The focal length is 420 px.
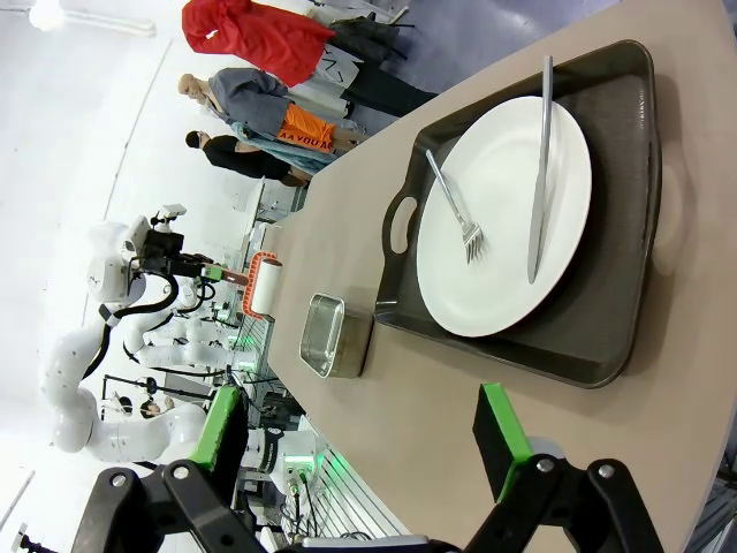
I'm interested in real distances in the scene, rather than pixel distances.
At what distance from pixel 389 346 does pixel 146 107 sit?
480.1 cm

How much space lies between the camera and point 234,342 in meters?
2.864

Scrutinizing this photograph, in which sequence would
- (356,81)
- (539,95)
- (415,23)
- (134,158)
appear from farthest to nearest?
(134,158), (415,23), (356,81), (539,95)

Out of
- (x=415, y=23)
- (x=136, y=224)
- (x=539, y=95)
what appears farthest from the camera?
(x=415, y=23)

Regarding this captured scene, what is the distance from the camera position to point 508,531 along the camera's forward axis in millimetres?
77

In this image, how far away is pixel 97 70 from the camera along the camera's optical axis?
3.649m

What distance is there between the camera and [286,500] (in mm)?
1136

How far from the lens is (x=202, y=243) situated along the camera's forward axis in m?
4.495

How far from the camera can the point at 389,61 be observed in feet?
10.457

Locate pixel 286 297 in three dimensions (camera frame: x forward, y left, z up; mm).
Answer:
(1179, 239, -40)

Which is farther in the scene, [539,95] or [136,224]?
[136,224]

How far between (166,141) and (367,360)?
4597 millimetres

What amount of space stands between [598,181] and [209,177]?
4.765 m

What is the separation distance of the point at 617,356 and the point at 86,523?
307mm

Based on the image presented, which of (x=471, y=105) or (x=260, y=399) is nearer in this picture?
(x=471, y=105)

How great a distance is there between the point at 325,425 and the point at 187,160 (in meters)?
4.458

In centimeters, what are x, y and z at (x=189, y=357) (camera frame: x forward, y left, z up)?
(202.0, 94.1, -38.6)

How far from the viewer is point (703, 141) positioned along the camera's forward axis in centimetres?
22.7

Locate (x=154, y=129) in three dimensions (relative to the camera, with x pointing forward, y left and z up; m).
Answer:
(4.116, 2.456, 1.759)

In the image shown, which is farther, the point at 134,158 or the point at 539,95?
the point at 134,158

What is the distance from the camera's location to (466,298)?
1.408ft

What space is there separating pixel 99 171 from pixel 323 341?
176.25 inches

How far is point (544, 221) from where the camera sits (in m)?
0.353
